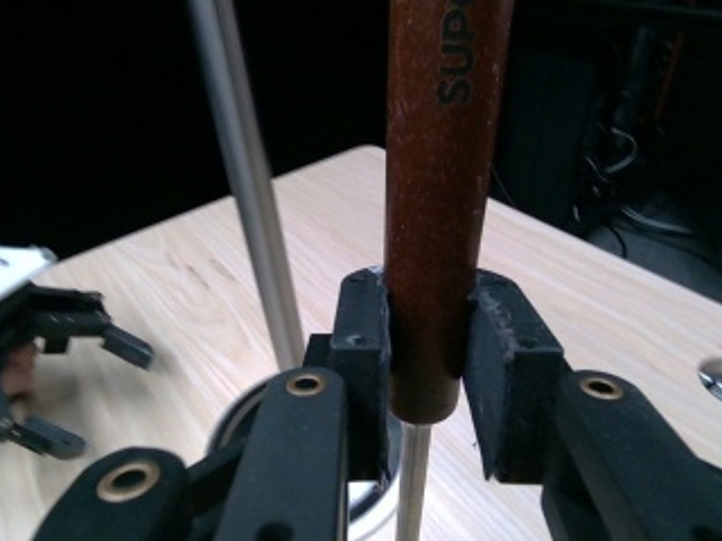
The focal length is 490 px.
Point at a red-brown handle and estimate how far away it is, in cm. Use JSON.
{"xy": [441, 192], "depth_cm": 7.9}
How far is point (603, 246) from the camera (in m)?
1.637
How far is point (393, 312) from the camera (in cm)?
9.3
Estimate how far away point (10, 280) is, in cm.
30.1
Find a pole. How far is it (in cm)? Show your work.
Location: (249, 192)
Edges: (232, 186), (269, 177)
Size in pixels = √((269 − 232)² + (186 − 177)²) = 38 px
True size ≈ 1.6 cm
Distance from the camera = focal length × true size / size in pixels = 490 × 1.6 / 38 = 20.6 cm
